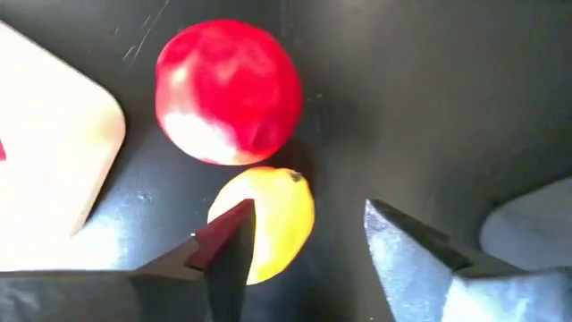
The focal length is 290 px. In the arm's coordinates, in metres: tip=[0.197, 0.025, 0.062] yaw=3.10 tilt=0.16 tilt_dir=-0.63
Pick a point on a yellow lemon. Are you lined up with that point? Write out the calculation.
Yellow lemon: pixel (277, 187)
Going straight down, the gripper lands at: (320, 165)
Gap right in the image ~ -0.019 m
Gap up in the image ~ -0.001 m
Image right, in the arm's axes = (cos(yaw), sin(yaw)) = (cos(3.10), sin(3.10)) = (-0.999, 0.042)
Image up, in the arm's axes = (-sin(yaw), cos(yaw)) = (-0.042, -0.999)
Move = gap right * image right + gap up * image up = -0.019 * (-0.999, 0.042) + (-0.001) * (-0.042, -0.999) = (0.019, 0.000) m
Target = tip + move = (0.197, 0.025) + (0.019, 0.000) = (0.216, 0.025) m
Length of the move = sqrt(0.019**2 + 0.000**2) = 0.019 m
Lined up (within 0.02 m)? 0.019 < 0.02, so yes
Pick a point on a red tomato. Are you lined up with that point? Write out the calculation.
Red tomato: pixel (229, 97)
Going straight down, the gripper lands at: (320, 165)
Gap right in the image ~ -0.035 m
Gap up in the image ~ 0.043 m
Image right, in the arm's axes = (cos(yaw), sin(yaw)) = (cos(3.10), sin(3.10)) = (-0.999, 0.042)
Image up, in the arm's axes = (-sin(yaw), cos(yaw)) = (-0.042, -0.999)
Move = gap right * image right + gap up * image up = -0.035 * (-0.999, 0.042) + 0.043 * (-0.042, -0.999) = (0.033, -0.044) m
Target = tip + move = (0.197, 0.025) + (0.033, -0.044) = (0.230, -0.019) m
Length of the move = sqrt(0.033**2 + (-0.044)**2) = 0.055 m
Lined up (within 0.02 m)? 0.055 >= 0.02, so no
